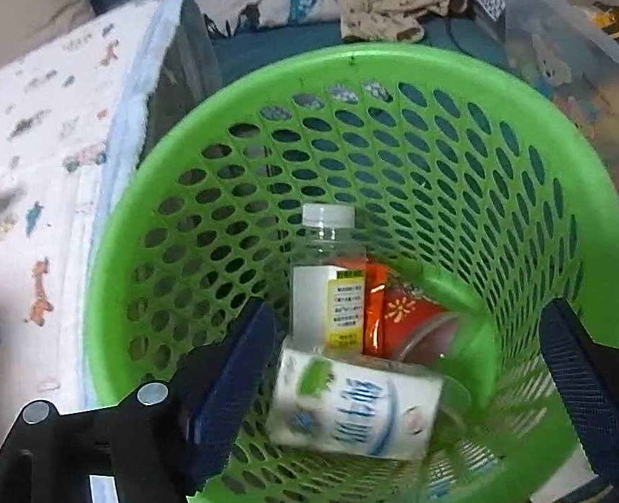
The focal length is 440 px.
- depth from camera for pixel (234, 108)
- 10.5 in.
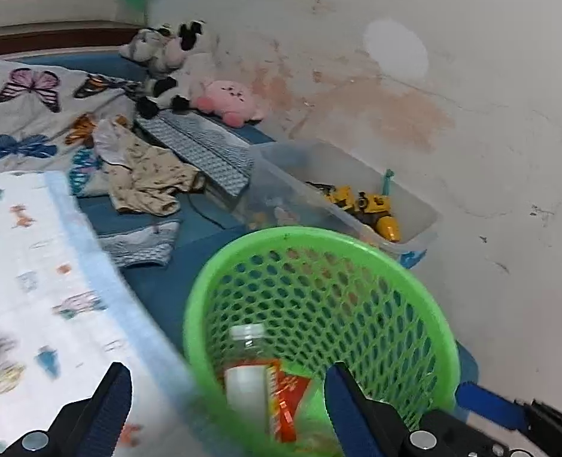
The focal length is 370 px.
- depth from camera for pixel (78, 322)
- 10.9 in.
